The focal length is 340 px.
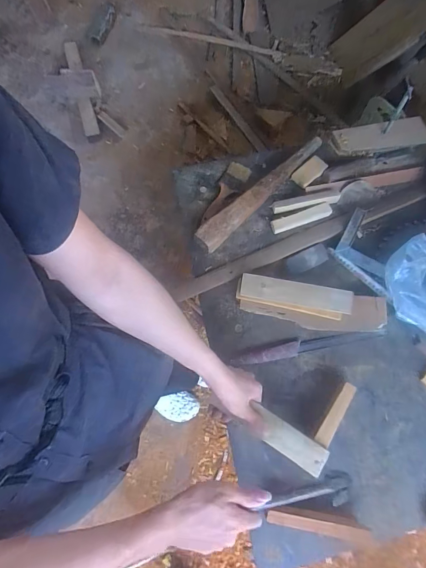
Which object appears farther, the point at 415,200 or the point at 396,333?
the point at 415,200

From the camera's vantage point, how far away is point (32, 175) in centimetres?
28.2

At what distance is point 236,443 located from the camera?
0.683m

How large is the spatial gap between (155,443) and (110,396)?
98.7cm

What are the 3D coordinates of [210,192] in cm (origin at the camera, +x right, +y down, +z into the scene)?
(-0.5, -22.6, 82.6)

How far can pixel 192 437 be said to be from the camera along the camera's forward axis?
136.3 centimetres

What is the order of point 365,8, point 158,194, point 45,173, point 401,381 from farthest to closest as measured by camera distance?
point 365,8
point 158,194
point 401,381
point 45,173

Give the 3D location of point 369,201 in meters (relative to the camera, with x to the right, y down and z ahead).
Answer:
(0.390, -0.207, 0.824)

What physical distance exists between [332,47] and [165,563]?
258.0 centimetres

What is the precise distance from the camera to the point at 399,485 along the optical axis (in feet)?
2.133

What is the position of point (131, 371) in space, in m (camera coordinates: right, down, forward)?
(-0.118, 0.126, 0.517)

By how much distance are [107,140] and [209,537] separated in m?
1.684

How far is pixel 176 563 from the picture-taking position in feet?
4.049

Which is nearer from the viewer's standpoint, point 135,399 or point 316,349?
point 135,399

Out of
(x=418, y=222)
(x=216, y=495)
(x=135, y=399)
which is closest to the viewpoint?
(x=216, y=495)

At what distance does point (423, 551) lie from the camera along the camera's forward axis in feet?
4.055

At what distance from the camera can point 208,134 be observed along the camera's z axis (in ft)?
5.637

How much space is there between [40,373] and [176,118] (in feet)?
5.498

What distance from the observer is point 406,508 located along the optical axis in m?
0.637

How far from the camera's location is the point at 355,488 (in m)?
0.653

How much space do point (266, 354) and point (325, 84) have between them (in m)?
1.739

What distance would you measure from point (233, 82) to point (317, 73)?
0.465 metres

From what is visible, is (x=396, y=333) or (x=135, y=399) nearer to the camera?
(x=135, y=399)
